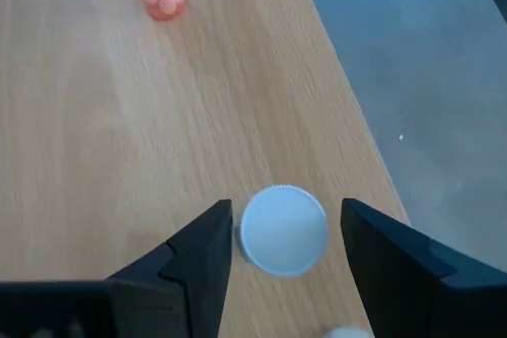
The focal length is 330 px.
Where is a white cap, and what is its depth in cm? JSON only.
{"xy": [282, 231], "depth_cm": 9.9}
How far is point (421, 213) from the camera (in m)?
1.171
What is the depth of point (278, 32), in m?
0.176
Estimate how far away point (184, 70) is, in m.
0.167
